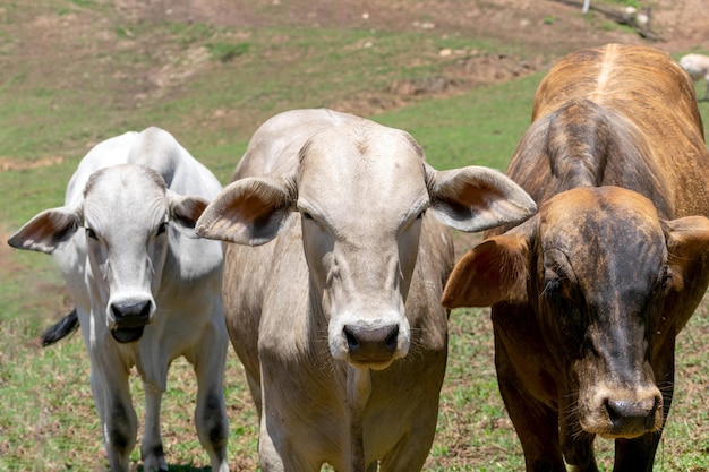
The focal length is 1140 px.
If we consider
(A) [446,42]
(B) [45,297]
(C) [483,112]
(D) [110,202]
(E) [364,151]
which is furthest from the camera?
(A) [446,42]

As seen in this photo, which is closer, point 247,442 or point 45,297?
point 247,442

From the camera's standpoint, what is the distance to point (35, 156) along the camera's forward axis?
739 inches

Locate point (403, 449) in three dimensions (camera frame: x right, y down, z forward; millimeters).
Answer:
(190, 826, 4402)

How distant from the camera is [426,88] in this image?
2084 centimetres

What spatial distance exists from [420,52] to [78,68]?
22.9 ft

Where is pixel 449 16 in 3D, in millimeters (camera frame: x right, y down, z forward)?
(2124, -4934, 25609)

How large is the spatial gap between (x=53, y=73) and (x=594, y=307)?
20769 millimetres

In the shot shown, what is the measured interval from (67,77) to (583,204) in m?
20.2

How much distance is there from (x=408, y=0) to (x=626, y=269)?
23.5 m

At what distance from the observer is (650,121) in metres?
5.69

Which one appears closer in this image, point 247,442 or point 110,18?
point 247,442

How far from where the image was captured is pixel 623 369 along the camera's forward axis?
3.75 meters

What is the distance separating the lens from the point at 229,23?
25.5 meters

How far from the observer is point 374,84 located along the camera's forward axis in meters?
21.0

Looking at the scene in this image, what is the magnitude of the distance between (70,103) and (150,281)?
16.6m

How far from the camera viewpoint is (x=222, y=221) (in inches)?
155

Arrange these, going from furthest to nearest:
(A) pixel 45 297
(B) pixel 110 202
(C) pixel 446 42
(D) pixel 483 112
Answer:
1. (C) pixel 446 42
2. (D) pixel 483 112
3. (A) pixel 45 297
4. (B) pixel 110 202

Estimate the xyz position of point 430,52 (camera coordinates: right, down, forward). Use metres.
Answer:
(1.52, -3.65, 22.66)

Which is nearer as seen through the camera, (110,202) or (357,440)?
(357,440)

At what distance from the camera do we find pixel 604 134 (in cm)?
479

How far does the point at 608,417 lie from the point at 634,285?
0.45 meters

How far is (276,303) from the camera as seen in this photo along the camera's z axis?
4.40 meters
